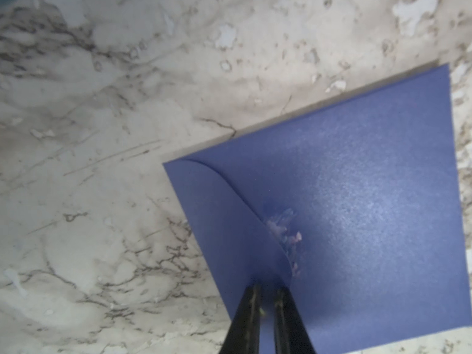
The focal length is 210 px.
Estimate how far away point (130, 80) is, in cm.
8.2
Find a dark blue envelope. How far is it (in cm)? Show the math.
Position in the image: (351, 212)
Endpoints: (215, 280), (459, 194)
Span in the image = √((459 − 215)² + (280 − 194)²) = 259 px
True span ≈ 11.3 cm
Distance from the camera = focal length × true span / span in the image = 210 × 11.3 / 259 = 9.2 cm
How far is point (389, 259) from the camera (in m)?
0.094
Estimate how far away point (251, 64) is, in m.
0.079
